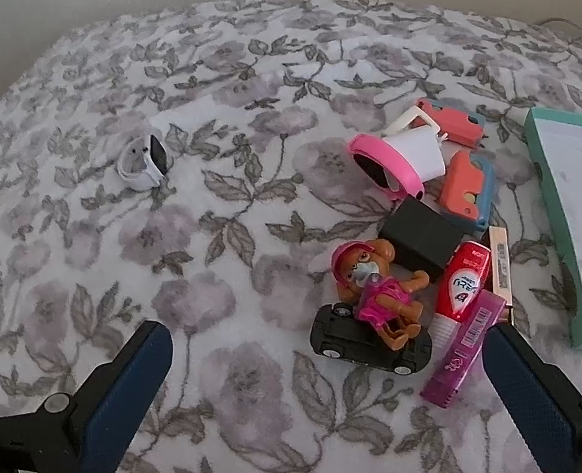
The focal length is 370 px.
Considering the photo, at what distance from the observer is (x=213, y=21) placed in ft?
1.671

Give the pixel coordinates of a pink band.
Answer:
[386,167]

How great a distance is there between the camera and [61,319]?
269 mm

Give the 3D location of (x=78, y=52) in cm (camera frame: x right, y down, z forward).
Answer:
(-41.6, -34.0, 55.4)

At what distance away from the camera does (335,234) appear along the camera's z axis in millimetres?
280

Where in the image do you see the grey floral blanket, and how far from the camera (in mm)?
(219,240), 290 mm

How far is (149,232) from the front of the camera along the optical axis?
11.93 inches

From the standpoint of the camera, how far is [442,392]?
0.647 ft

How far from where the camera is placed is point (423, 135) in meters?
0.257

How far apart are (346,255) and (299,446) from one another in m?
0.128

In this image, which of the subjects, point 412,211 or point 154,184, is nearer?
point 412,211

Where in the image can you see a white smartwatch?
(145, 164)

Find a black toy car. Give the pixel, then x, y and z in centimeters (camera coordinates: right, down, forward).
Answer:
(362, 344), at (4.1, 6.4, 20.7)

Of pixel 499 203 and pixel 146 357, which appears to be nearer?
pixel 146 357

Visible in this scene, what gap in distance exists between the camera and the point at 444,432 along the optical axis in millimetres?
193

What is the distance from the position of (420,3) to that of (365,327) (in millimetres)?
546

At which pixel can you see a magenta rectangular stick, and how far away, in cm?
(460, 350), 20.2 cm

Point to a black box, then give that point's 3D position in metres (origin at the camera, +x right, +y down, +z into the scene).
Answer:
(421,237), at (0.088, 0.001, 0.238)

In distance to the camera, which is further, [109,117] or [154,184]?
[109,117]

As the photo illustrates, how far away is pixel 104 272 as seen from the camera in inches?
11.36

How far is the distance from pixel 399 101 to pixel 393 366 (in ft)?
0.877

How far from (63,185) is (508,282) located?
1.440 feet

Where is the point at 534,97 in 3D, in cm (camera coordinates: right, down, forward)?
(27.9, -16.0, 33.5)
